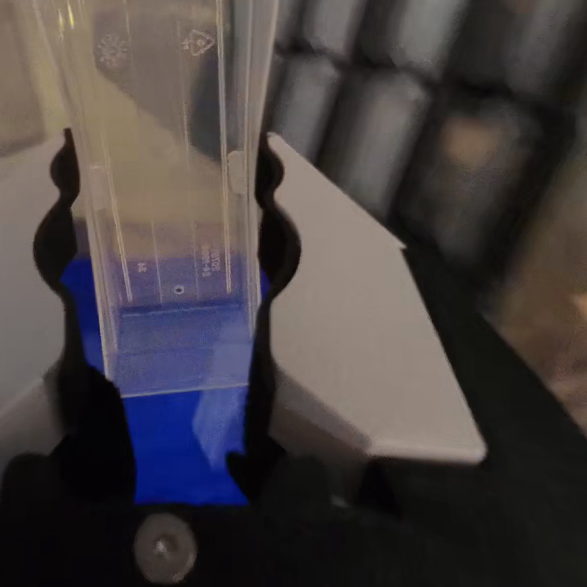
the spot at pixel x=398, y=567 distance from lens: 5.8 centimeters
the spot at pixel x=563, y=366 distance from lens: 300.9 centimeters
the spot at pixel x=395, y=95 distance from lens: 20.7 centimeters
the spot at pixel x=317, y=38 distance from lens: 22.7 centimeters
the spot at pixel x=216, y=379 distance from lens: 16.3 centimeters
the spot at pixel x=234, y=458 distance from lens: 21.1 centimeters
